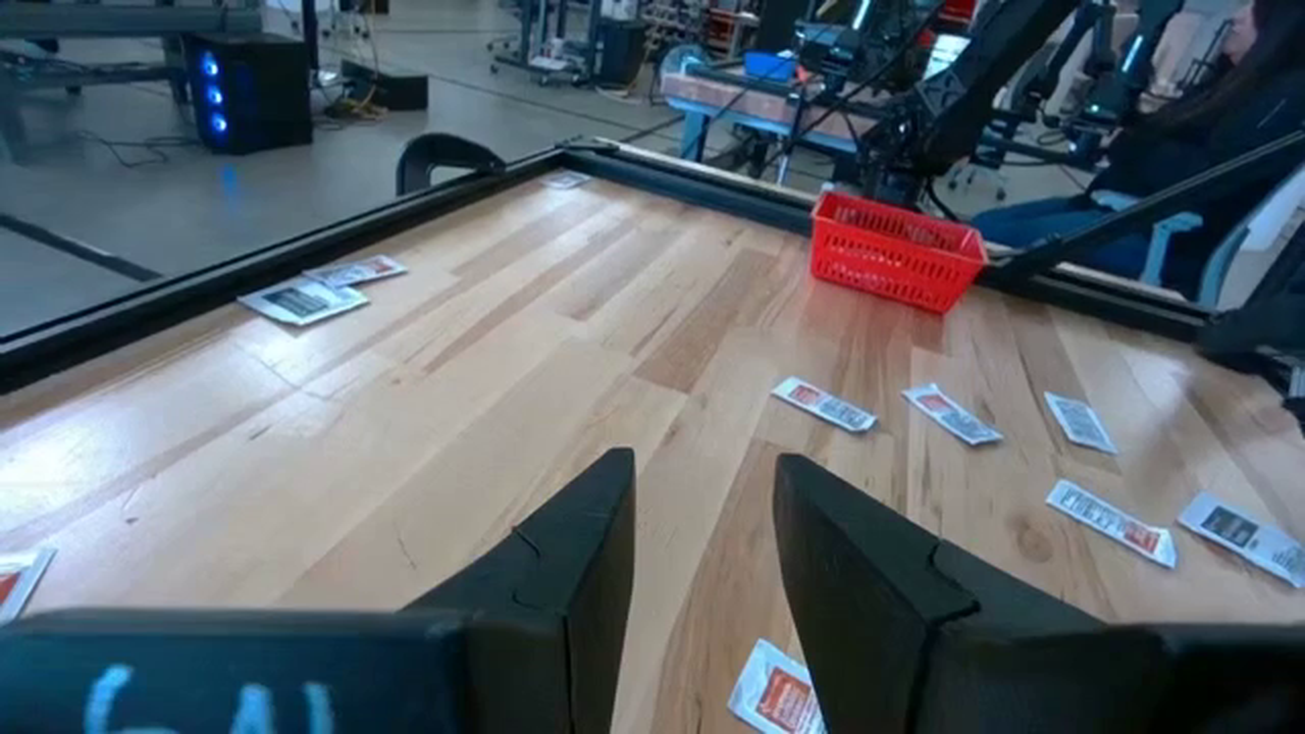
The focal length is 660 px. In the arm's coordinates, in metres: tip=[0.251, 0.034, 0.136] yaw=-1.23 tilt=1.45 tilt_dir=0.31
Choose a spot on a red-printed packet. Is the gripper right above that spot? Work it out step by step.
Red-printed packet: at (771, 700)
Going straight down, the gripper lands: below the image
Offset right in the image ≈ 0.059 m
Offset up in the image ≈ 0.069 m
Image right, in the arm's axes = (cos(yaw), sin(yaw)) = (cos(-1.23), sin(-1.23)) = (0.334, -0.942)
Image up, in the arm's axes = (-sin(yaw), cos(yaw)) = (0.942, 0.334)
Move = offset right × image right + offset up × image up = 0.059 × (0.334, -0.942) + 0.069 × (0.942, 0.334) = (0.085, -0.033) m
New position = tip + move = (0.251, 0.034) + (0.085, -0.033) = (0.336, 0.001) m
Distance to move = √(0.085² + (-0.033)²) = 0.091 m
Lined up (within 0.02 m)? 0.091 ≥ 0.02, so no
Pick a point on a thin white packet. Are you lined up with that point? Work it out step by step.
Thin white packet: at (1149, 539)
Going straight down, the gripper lands: below the image
Offset right in the image ≈ 0.290 m
Offset up in the image ≈ 0.189 m
Image right, in the arm's axes = (cos(yaw), sin(yaw)) = (cos(-1.23), sin(-1.23)) = (0.334, -0.942)
Image up, in the arm's axes = (-sin(yaw), cos(yaw)) = (0.942, 0.334)
Move = offset right × image right + offset up × image up = 0.290 × (0.334, -0.942) + 0.189 × (0.942, 0.334) = (0.275, -0.210) m
New position = tip + move = (0.251, 0.034) + (0.275, -0.210) = (0.526, -0.176) m
Distance to move = √(0.275² + (-0.210)²) = 0.346 m
Lined up (within 0.02 m)? 0.346 ≥ 0.02, so no
